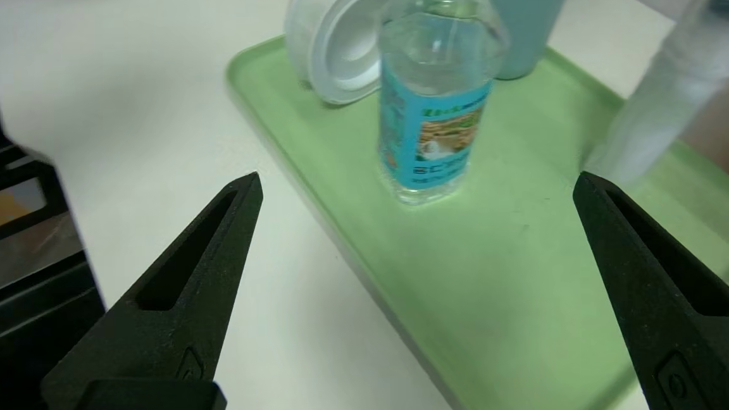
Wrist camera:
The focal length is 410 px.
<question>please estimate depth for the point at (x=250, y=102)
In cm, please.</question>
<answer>35.2 centimetres or so.</answer>
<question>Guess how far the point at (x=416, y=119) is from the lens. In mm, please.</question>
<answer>That's 220 millimetres.</answer>
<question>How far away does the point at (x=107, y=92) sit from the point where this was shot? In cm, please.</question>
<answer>It's 36.4 centimetres away.</answer>
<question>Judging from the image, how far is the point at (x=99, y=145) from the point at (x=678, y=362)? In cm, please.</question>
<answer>About 38.0 centimetres apart.</answer>
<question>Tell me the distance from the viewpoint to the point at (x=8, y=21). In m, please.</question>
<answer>Looks like 0.420 metres.</answer>
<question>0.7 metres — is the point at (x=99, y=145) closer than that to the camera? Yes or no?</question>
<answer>Yes.</answer>
